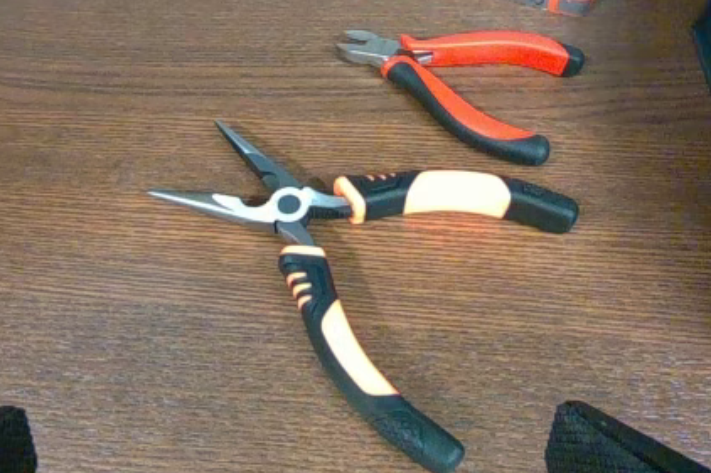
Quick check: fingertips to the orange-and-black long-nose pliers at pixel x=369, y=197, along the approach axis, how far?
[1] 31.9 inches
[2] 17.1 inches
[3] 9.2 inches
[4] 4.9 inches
[4]
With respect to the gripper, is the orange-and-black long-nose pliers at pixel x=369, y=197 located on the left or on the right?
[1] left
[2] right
[2]
